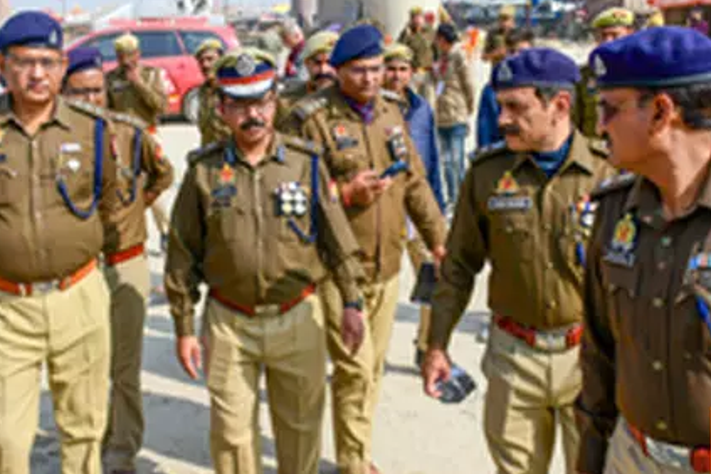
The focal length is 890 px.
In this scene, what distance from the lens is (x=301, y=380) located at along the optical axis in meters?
3.69

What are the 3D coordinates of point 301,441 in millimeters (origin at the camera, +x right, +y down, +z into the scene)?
(-228, 867, 3797)

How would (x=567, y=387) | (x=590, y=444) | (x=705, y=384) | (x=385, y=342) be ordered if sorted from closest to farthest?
1. (x=705, y=384)
2. (x=590, y=444)
3. (x=567, y=387)
4. (x=385, y=342)

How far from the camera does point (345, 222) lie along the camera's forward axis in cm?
376

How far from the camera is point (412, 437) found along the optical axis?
4.85m

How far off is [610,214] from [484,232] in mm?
910

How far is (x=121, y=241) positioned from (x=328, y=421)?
1.63 meters

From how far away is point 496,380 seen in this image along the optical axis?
3101 mm

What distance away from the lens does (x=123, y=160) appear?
405cm

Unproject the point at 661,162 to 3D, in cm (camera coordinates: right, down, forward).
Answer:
(71, -17, 205)

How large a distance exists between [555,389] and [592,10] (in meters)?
41.0

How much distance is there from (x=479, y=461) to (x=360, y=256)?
129 centimetres

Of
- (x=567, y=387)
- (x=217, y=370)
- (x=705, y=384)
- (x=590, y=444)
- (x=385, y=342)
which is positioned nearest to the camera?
(x=705, y=384)

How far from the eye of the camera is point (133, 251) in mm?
4561

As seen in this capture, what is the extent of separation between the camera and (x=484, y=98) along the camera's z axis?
24.3ft

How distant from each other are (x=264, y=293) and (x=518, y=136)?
3.93 feet

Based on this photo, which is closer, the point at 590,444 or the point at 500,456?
the point at 590,444

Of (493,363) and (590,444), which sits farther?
(493,363)

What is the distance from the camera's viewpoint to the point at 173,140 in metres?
14.5

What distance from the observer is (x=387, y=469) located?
4.53 meters

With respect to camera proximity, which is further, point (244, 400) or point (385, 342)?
point (385, 342)

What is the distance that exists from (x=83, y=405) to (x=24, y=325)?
436 millimetres

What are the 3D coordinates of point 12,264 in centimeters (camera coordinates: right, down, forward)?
(-131, 11, 346)
